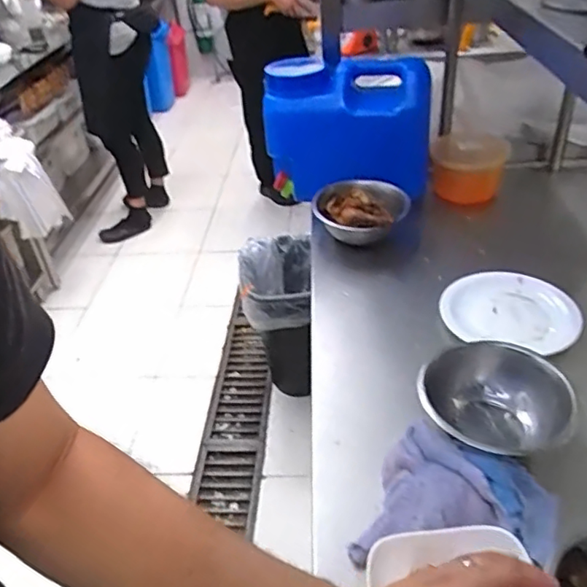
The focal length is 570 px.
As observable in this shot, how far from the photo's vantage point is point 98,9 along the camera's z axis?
2103mm

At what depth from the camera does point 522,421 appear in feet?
2.20

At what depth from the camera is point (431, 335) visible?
0.85 metres

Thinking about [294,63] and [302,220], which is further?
[302,220]

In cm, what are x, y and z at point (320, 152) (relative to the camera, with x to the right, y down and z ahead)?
(5.0, -25.9, 104.9)

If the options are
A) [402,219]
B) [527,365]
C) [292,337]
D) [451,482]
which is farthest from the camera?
[292,337]

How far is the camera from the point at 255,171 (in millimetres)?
2764

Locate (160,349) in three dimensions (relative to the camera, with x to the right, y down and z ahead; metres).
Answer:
(-0.537, 0.226, 2.288)

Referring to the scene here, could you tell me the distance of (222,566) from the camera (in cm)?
39.2

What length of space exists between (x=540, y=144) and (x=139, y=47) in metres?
1.68

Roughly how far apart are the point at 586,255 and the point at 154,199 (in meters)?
2.15

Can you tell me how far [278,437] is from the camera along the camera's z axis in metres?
1.78

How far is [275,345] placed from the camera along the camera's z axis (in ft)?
6.39

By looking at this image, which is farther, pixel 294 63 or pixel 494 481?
pixel 294 63

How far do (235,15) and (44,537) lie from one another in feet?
7.00

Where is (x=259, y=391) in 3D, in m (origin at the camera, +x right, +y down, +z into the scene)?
(-0.117, 0.335, 1.937)

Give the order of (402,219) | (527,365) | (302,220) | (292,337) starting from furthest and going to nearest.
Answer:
1. (302,220)
2. (292,337)
3. (402,219)
4. (527,365)

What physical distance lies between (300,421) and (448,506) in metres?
1.28

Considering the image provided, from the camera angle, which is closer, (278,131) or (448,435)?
(448,435)

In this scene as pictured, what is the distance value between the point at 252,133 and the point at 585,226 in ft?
5.78

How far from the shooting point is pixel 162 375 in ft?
7.03

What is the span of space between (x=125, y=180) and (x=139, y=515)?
2.49m

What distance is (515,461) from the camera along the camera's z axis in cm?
59.5
